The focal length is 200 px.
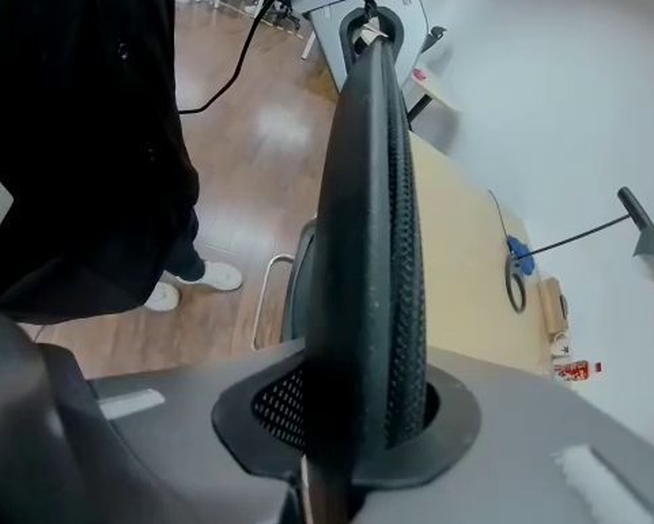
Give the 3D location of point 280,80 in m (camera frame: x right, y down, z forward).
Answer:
(-0.471, -1.616, 1.438)

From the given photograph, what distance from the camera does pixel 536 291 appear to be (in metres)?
0.609

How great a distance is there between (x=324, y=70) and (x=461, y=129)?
173.5cm

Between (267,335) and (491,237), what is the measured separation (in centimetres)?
99.4

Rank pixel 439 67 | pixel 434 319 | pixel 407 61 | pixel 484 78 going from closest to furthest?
pixel 407 61 < pixel 434 319 < pixel 484 78 < pixel 439 67

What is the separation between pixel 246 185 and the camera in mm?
1070

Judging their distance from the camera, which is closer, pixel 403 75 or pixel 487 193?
pixel 403 75

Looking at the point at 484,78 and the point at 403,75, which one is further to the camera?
the point at 484,78

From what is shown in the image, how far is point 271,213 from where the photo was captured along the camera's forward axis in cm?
109.1

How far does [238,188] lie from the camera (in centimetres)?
104.8

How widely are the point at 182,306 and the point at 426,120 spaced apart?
2.619 metres

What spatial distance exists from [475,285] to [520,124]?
1.349 m

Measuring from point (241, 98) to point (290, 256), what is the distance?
4.171 ft

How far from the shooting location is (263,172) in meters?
1.134

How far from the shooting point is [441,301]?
0.359 m

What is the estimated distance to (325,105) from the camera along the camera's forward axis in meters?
1.571

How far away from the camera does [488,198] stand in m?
0.657

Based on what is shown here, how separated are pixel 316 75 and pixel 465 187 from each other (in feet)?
7.074

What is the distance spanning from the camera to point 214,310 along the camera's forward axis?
0.861m

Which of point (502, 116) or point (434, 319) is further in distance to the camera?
point (502, 116)

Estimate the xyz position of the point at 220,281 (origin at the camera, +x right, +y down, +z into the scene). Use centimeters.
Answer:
(-48.3, 9.4, 90.4)

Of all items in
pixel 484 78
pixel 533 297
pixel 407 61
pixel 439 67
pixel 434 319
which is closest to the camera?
pixel 407 61

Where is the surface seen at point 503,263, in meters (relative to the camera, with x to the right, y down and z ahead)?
(0.576, 0.022, 0.535)
